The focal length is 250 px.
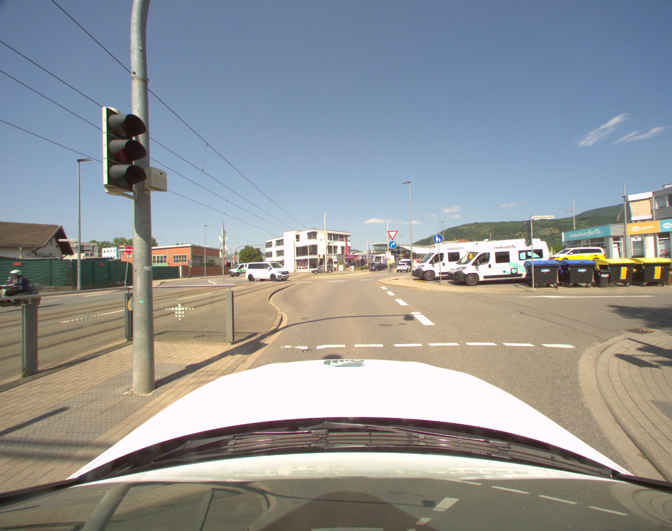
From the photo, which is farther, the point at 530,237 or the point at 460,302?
the point at 530,237

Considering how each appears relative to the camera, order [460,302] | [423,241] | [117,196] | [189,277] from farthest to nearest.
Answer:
[189,277]
[423,241]
[460,302]
[117,196]

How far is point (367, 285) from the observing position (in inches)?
690

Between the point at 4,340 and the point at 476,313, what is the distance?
11078 millimetres

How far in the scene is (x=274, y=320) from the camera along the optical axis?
6.58 m

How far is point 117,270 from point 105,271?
36.2 inches

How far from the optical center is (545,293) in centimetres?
1164

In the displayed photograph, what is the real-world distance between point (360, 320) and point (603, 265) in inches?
585

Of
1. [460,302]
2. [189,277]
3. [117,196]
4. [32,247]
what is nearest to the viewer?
[117,196]

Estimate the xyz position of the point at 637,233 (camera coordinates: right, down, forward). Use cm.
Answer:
(3456, -349, 2927)

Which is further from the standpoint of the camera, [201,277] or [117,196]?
[201,277]

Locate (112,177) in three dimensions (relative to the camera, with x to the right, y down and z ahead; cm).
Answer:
(-242, -90, 266)

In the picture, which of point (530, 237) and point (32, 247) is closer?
point (530, 237)

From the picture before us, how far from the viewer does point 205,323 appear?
639cm

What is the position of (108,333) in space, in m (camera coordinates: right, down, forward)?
(-5.06, 1.49, 5.48)

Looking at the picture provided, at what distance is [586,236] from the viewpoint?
109 ft

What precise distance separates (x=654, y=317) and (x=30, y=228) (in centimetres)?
5241

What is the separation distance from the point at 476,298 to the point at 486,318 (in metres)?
4.06

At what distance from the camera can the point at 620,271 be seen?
12.8m

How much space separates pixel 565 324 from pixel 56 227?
164 feet

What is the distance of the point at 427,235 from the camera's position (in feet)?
52.7

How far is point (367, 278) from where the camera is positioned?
25600mm

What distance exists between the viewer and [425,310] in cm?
787
